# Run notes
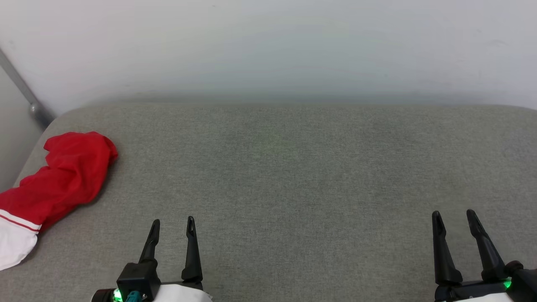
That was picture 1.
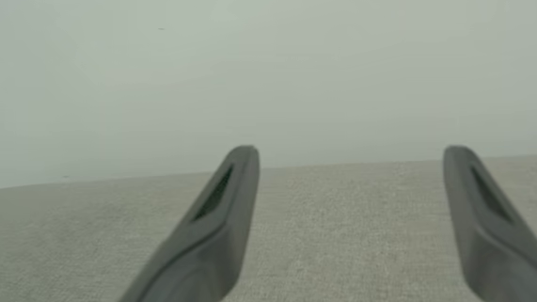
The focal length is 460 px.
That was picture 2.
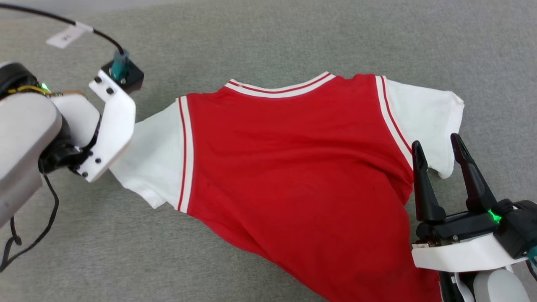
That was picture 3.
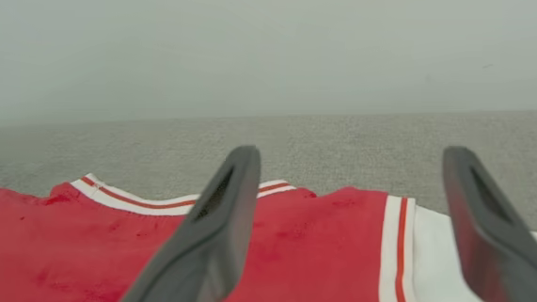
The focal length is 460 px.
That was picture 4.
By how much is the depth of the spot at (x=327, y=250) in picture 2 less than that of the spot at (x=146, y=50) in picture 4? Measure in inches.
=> 10.5 inches.
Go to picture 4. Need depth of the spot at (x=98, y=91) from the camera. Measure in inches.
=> About 26.8 inches.
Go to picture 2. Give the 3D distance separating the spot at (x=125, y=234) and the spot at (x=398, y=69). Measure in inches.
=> About 15.5 inches.
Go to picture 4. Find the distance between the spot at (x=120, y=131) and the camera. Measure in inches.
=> About 18.2 inches.
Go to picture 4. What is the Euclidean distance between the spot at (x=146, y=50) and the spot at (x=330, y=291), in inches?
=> About 19.1 inches.
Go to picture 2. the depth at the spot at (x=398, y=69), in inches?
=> About 24.1 inches.
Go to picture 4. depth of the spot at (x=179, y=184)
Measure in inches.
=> About 13.6 inches.
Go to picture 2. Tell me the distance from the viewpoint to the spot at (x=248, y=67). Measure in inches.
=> About 26.9 inches.
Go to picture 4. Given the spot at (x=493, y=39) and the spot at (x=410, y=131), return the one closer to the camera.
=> The spot at (x=410, y=131).
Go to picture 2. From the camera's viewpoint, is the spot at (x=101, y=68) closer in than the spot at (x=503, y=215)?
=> No.
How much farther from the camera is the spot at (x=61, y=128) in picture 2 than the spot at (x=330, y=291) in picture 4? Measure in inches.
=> 24.2 inches.
